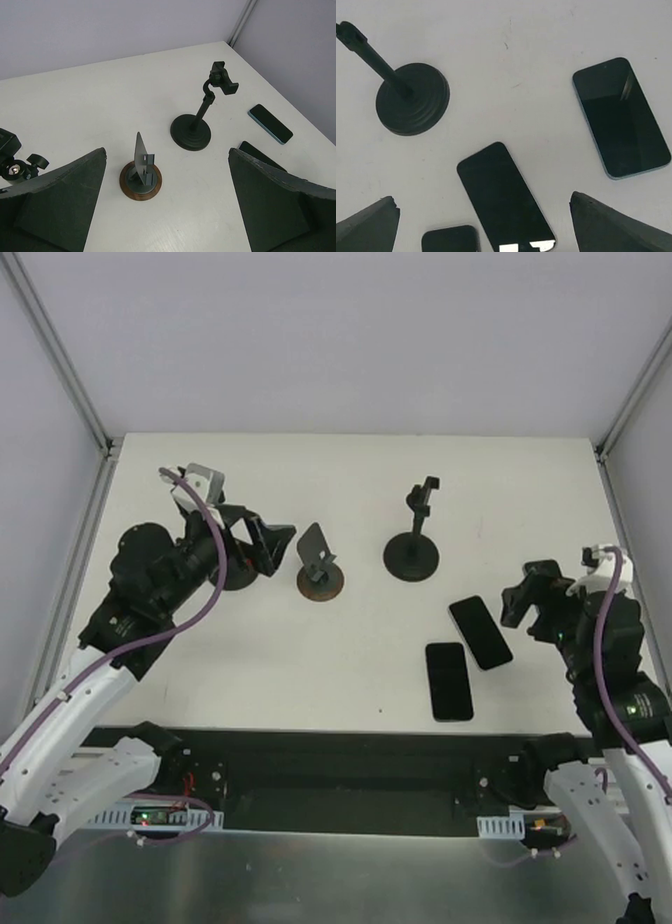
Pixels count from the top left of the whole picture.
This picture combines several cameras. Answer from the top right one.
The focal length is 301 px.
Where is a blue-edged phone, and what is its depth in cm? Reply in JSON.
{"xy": [621, 118], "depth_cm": 34.3}
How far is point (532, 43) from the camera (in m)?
0.41
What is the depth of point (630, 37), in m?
0.38
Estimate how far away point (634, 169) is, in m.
0.33
